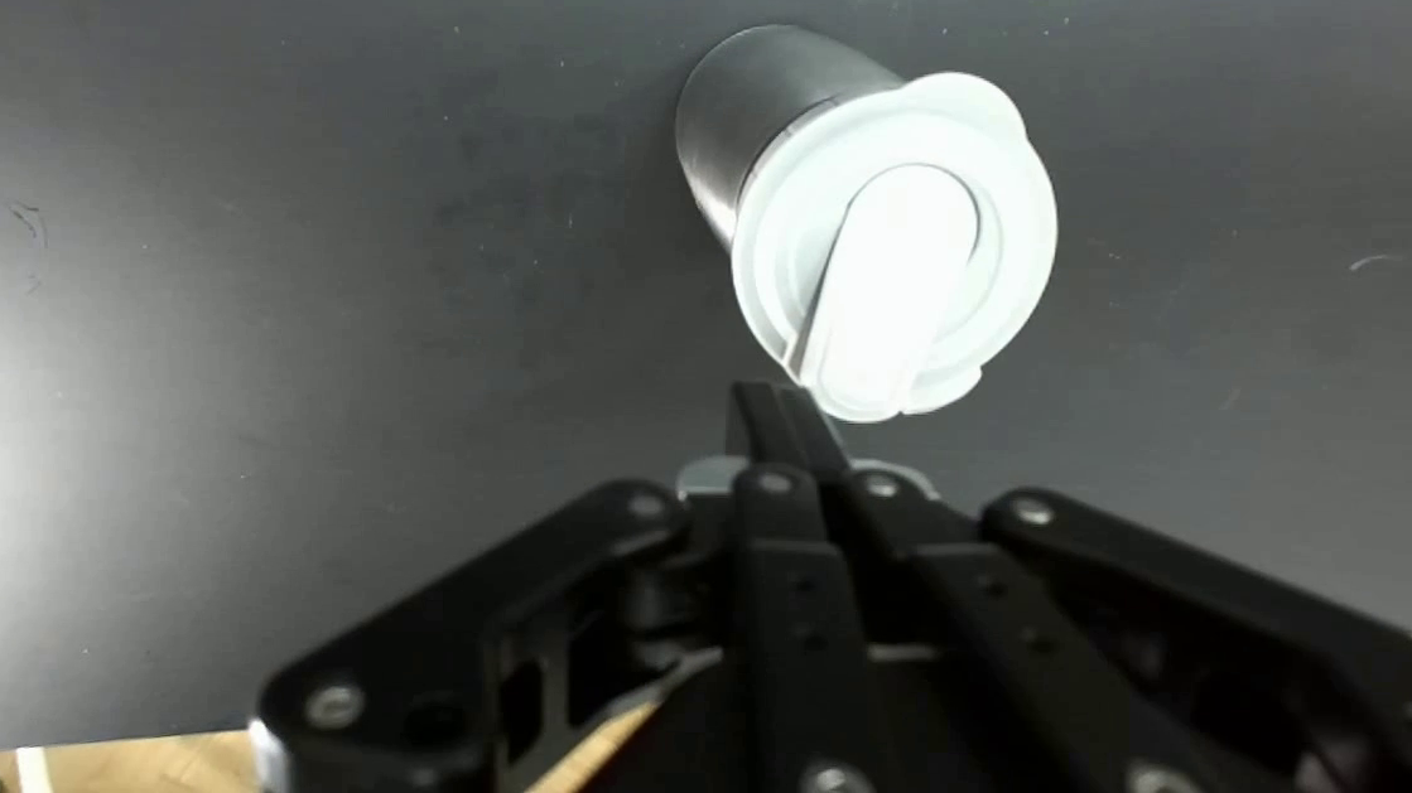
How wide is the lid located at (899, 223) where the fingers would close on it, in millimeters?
Just about 86 millimeters.
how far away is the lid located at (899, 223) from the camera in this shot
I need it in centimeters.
That's 24.5 centimeters.
